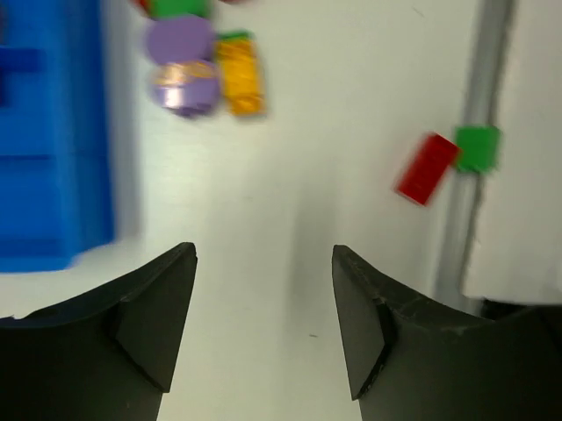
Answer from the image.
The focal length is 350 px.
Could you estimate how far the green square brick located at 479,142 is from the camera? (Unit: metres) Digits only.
0.328

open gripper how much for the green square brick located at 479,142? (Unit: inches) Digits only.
1.3

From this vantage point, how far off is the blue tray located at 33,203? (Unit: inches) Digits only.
13.2

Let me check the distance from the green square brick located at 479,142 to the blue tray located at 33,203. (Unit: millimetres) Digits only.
437

